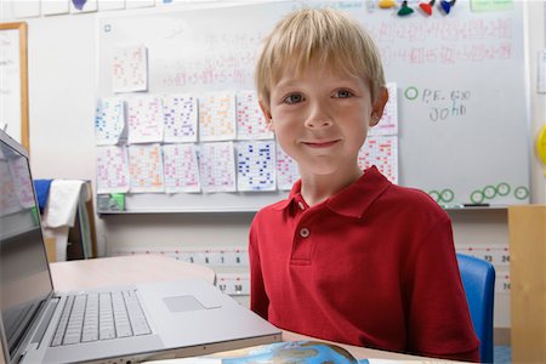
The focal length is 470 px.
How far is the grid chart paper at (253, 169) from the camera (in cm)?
230.1
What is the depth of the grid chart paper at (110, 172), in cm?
243.2
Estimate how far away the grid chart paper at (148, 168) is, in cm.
240.4
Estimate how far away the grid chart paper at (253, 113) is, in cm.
231.4
